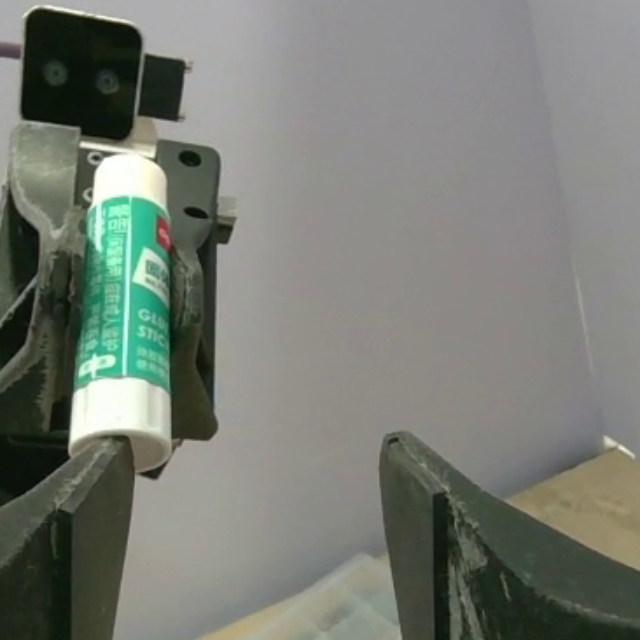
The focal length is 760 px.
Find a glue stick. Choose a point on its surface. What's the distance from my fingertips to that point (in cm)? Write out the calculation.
Where the fingertips would meet: pixel (254, 500), depth ≈ 14.8 cm
Glue stick: pixel (123, 394), depth ≈ 14.6 cm
Ahead = object depth − fingertip depth = 14.6 − 14.8 = -0.2 cm
Right of the fingertips ≈ -2.5 cm
Down from the fingertips ≈ -2.1 cm
Distance = √(ahead² + right² + down²) = √((-0.2)² + (-2.5)² + (-2.1)²) = 3.3 cm
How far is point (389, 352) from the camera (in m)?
0.847
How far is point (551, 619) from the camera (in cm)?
6.7
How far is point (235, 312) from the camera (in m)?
0.791
